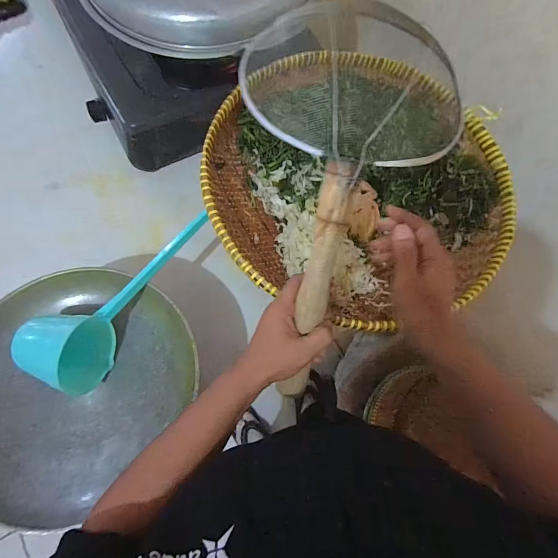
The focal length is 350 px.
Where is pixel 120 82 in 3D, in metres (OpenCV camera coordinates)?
(-0.276, -0.339, 0.586)

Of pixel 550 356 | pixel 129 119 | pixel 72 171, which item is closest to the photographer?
pixel 129 119

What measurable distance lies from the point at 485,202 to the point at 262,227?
1.139ft

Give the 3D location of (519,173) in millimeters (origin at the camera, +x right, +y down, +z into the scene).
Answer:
(477, -210, 713)

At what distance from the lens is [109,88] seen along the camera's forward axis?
58.6cm

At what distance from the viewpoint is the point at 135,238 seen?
0.676 meters

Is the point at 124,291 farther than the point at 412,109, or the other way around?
the point at 412,109

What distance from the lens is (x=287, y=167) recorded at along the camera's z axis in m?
0.569

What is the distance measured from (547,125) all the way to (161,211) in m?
0.727

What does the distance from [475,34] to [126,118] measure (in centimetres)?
63.7

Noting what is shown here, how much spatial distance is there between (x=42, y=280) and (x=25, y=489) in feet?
0.868

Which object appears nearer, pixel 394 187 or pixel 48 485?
pixel 48 485

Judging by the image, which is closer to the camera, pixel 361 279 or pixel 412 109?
pixel 361 279

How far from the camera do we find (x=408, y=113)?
1.930 ft

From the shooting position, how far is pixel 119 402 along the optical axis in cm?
47.2

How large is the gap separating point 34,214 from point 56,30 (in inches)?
19.17

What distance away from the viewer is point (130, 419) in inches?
18.30

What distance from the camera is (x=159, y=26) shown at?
445mm

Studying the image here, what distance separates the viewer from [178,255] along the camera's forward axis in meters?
0.631

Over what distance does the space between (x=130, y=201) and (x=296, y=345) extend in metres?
0.515

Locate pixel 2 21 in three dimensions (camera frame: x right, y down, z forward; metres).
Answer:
(-0.660, -0.612, 0.793)

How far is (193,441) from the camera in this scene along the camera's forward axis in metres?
0.333

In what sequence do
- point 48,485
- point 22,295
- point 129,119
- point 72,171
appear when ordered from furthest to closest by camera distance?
point 72,171 → point 129,119 → point 22,295 → point 48,485
